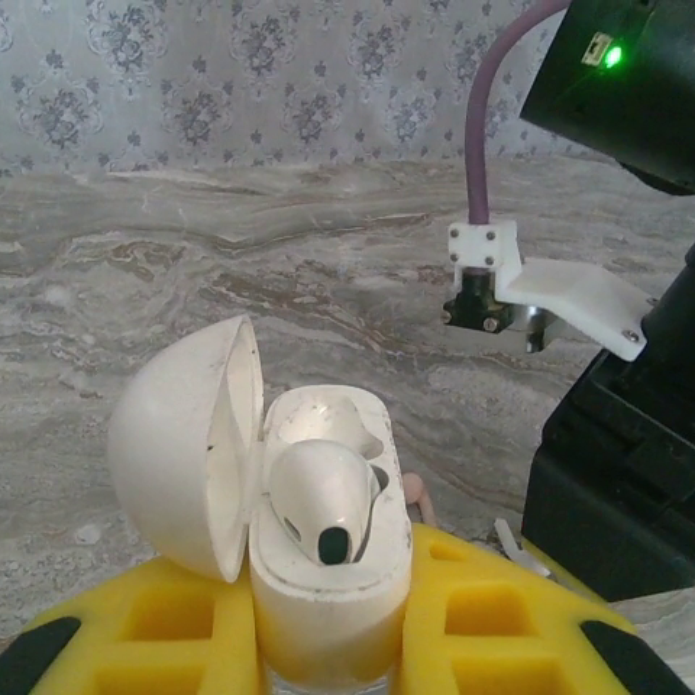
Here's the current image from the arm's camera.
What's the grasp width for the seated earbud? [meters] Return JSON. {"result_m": 0.014}
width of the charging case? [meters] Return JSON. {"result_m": 0.044}
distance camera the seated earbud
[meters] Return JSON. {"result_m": 0.067}
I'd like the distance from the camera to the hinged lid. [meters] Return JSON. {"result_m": 0.062}
